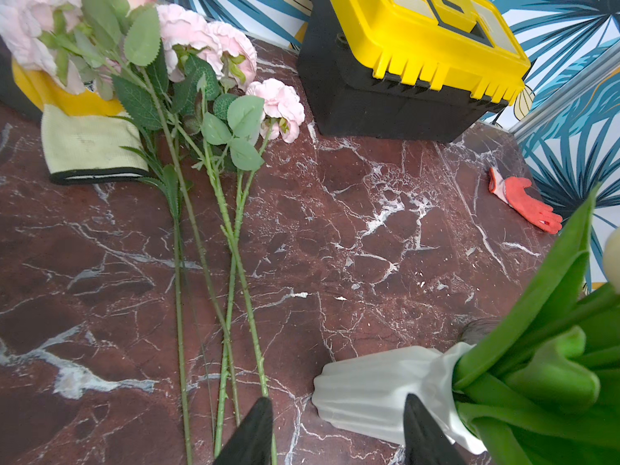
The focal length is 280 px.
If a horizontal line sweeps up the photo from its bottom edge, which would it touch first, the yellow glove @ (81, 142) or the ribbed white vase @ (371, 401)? The ribbed white vase.
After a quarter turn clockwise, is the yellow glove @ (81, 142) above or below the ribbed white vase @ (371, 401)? Above.
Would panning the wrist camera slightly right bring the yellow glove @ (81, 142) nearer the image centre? No.
